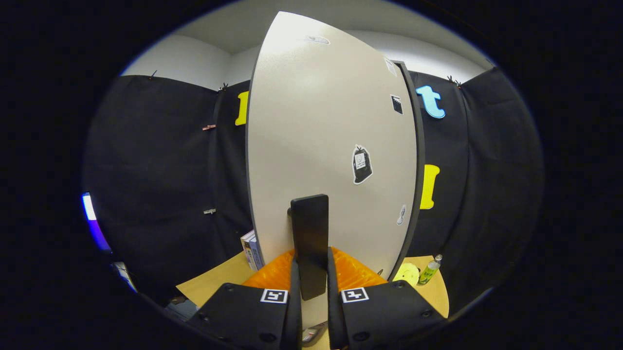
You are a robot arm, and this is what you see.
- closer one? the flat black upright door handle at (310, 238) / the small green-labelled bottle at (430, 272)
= flat black upright door handle
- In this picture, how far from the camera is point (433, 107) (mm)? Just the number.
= 619
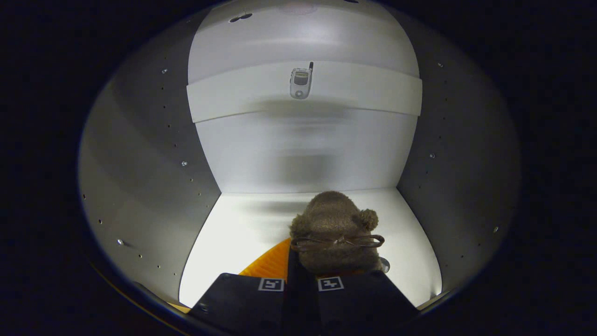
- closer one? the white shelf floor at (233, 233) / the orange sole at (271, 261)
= orange sole
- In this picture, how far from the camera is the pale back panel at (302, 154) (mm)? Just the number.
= 211
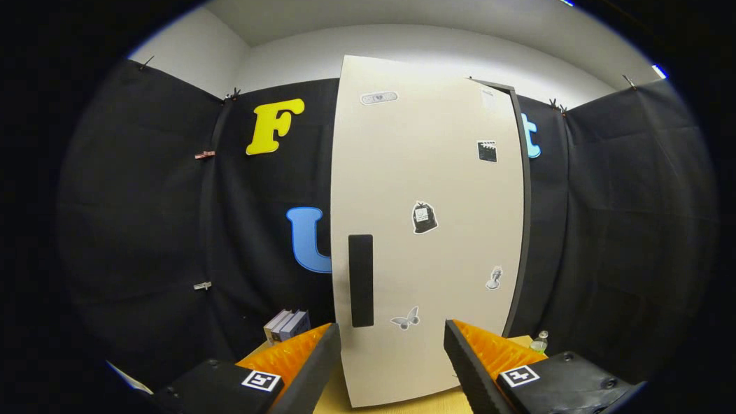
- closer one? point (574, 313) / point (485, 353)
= point (485, 353)
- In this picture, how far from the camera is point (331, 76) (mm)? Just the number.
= 1001
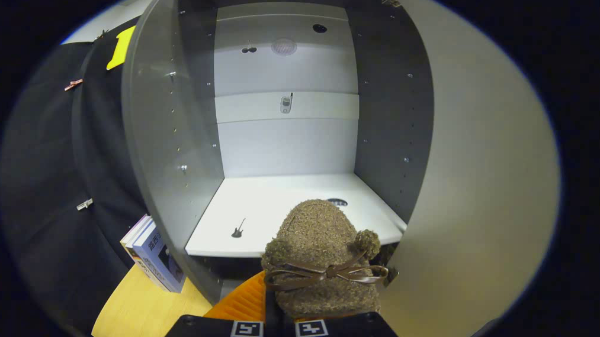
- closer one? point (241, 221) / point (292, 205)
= point (241, 221)
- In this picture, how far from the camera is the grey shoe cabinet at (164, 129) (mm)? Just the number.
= 196
